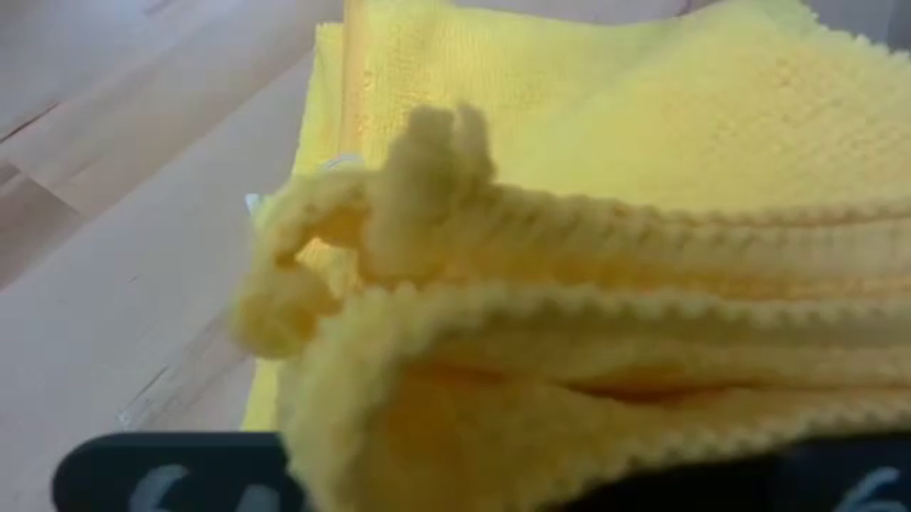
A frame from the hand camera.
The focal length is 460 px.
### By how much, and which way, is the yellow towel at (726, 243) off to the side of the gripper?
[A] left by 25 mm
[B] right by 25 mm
B

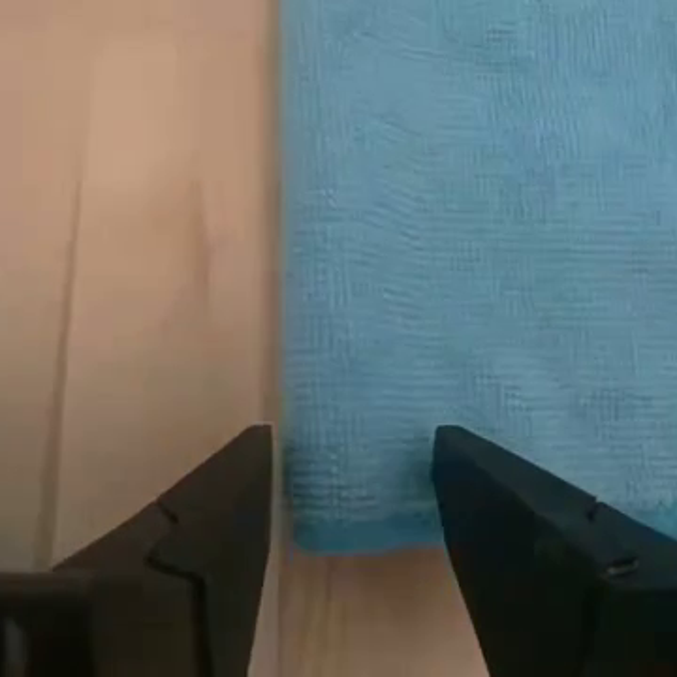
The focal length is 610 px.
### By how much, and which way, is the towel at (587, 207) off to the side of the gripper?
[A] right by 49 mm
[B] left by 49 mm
A

